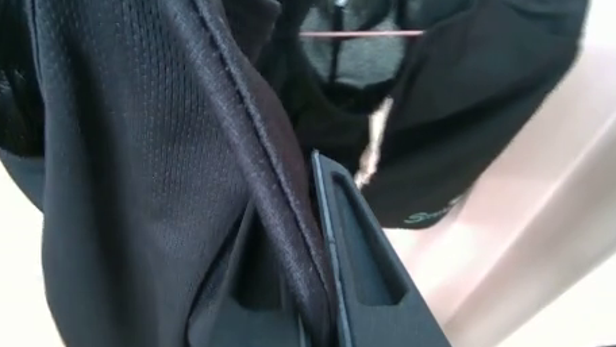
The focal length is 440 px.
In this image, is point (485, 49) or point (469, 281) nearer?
point (485, 49)

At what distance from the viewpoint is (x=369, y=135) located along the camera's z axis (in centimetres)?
46.6

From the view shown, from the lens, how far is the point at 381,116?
0.450 m

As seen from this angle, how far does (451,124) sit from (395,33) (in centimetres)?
12.2

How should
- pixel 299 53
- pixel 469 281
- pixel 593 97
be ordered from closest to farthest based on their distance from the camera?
pixel 299 53 < pixel 593 97 < pixel 469 281

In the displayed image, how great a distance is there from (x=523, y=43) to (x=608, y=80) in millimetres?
180

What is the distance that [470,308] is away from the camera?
1038mm

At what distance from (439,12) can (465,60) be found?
52 mm

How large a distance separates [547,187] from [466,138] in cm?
24.8

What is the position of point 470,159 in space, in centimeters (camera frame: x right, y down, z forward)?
(19.5, -1.7, 55.0)

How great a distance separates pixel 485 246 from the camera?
2.860 ft

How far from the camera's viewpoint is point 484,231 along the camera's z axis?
2.789 ft

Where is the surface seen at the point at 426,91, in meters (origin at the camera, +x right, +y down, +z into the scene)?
(0.119, -0.085, 0.463)

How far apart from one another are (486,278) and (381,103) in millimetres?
625

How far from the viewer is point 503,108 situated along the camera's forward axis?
0.481 meters

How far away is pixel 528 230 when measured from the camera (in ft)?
2.506

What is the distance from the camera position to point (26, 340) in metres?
1.037

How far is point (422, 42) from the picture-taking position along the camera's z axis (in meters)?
0.431

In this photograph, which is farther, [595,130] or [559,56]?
[595,130]

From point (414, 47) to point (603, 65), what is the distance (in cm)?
24.5

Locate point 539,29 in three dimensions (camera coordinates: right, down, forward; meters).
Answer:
(0.208, -0.131, 0.417)

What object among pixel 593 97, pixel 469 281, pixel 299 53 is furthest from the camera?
pixel 469 281
